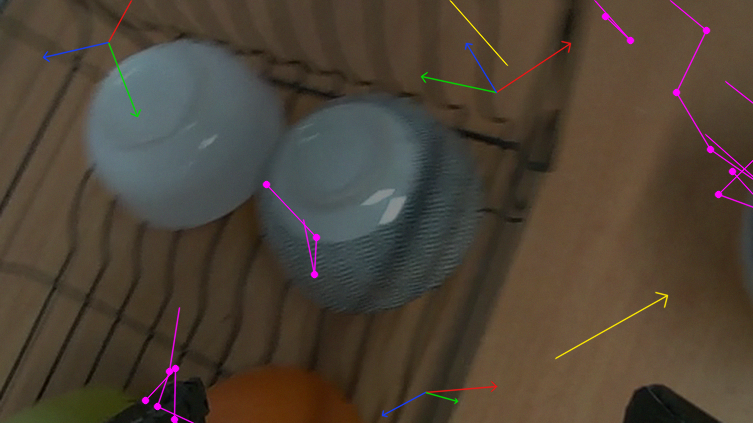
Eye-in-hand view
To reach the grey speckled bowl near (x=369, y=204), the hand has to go left.
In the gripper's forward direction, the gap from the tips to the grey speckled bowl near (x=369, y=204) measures 150 mm.
